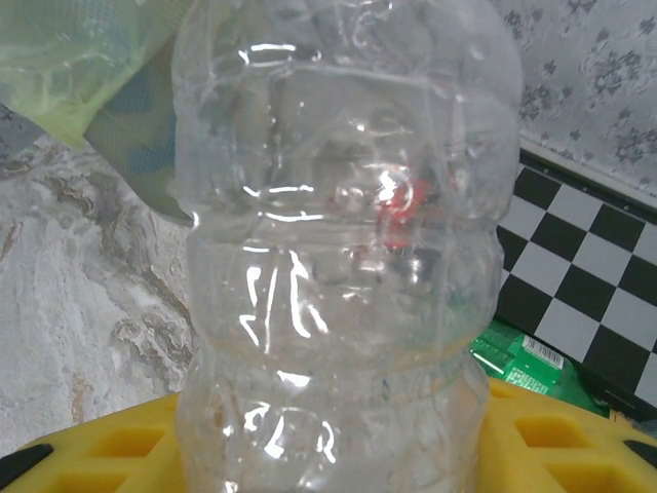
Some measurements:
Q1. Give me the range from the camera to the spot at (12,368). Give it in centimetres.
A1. Its depth is about 38.1 cm.

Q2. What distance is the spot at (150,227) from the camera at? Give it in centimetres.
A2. The spot at (150,227) sits about 44.9 cm away.

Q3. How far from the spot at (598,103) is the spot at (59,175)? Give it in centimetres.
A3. Around 62.8 cm, point to point.

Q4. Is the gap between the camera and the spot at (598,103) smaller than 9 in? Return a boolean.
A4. False

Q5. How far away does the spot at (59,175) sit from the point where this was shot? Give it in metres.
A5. Looks like 0.496 m.

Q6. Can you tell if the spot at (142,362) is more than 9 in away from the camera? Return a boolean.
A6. True

